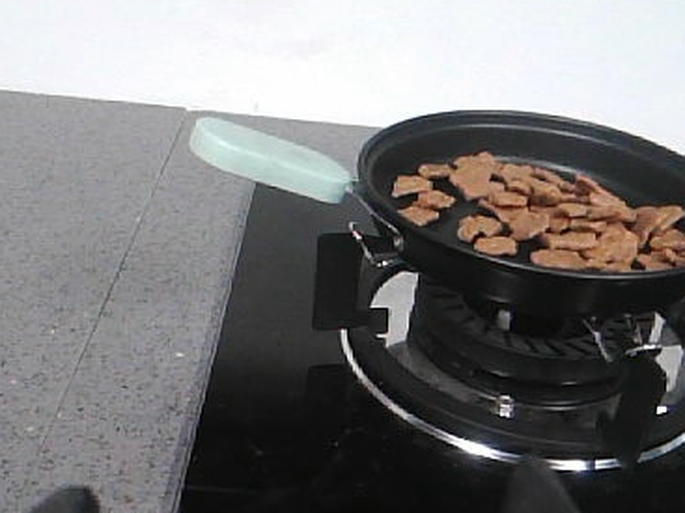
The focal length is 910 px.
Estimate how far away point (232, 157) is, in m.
0.333
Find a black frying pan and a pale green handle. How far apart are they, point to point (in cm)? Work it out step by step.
Black frying pan: pixel (644, 172), depth: about 44.7 cm
Pale green handle: pixel (251, 153), depth: about 33.3 cm
Offset in the image plane: about 18.3 cm
Depth offset = 44.7 - 33.3 = 11.4 cm
Distance = sqrt(offset in the image plane^2 + depth offset^2) = sqrt(18.3^2 + 11.4^2) = 21.6 cm
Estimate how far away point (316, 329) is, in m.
0.448
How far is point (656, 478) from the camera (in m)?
0.379
